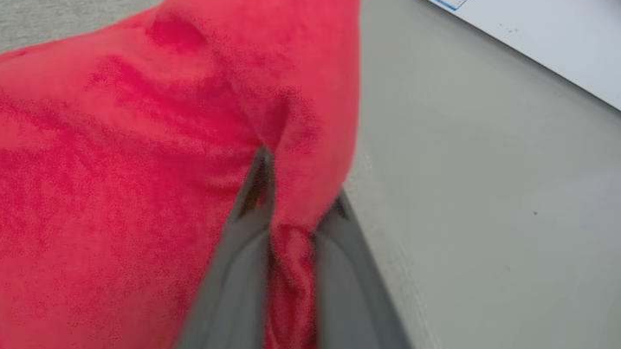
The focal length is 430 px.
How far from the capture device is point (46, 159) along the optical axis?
140 mm

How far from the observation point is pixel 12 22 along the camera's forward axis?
0.19 meters

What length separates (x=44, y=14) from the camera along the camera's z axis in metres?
0.20

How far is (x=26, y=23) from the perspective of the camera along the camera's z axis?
0.19 meters

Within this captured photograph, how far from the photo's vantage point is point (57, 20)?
7.75 inches

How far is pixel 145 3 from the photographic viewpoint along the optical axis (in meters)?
0.22

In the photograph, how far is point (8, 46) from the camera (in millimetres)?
186
